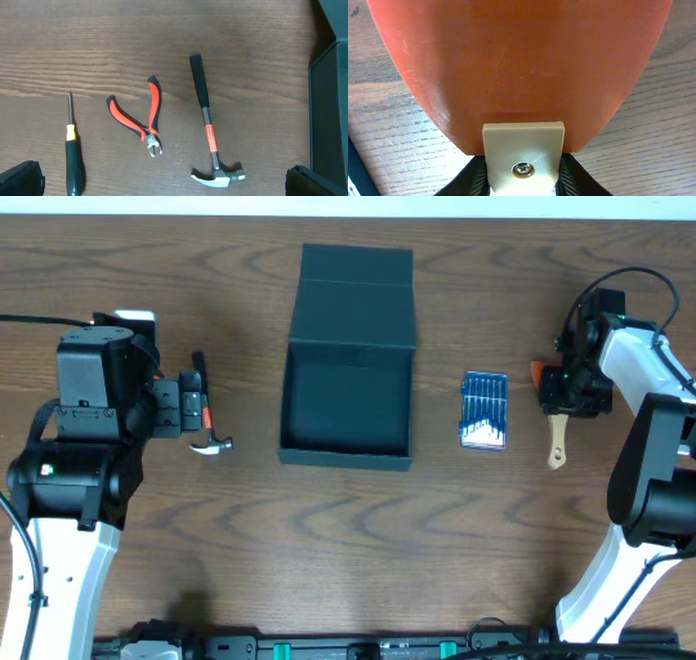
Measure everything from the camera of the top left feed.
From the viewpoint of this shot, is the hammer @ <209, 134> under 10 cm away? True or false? False
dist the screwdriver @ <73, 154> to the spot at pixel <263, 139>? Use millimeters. 258 mm
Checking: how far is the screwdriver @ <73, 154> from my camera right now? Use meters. 0.348 m
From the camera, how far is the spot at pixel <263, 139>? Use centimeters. 33.4 cm
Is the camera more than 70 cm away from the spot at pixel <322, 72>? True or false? False
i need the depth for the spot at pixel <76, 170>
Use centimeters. 34.2 cm
